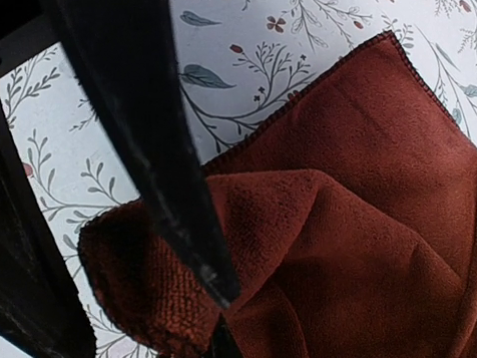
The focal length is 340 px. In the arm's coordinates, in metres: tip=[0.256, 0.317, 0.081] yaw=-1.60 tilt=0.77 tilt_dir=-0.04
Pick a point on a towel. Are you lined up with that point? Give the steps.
Towel: at (355, 202)
Where the gripper would land if it went straight down: (196, 299)
Error right in the image: about 0.081 m
Error up in the image: about 0.043 m
Image right, in the arm's axes = (cos(yaw), sin(yaw)) = (cos(-1.60), sin(-1.60)) = (-0.029, -1.000)
Image up, in the arm's axes = (-sin(yaw), cos(yaw)) = (1.000, -0.029)
Move = error right * image right + error up * image up = 0.081 * (-0.029, -1.000) + 0.043 * (1.000, -0.029) = (0.041, -0.082) m
New position = tip + move = (0.256, 0.317) + (0.041, -0.082) = (0.297, 0.235) m
Distance to move = sqrt(0.041^2 + (-0.082)^2) = 0.092 m
Lined up (within 0.02 m)? 0.092 >= 0.02, so no
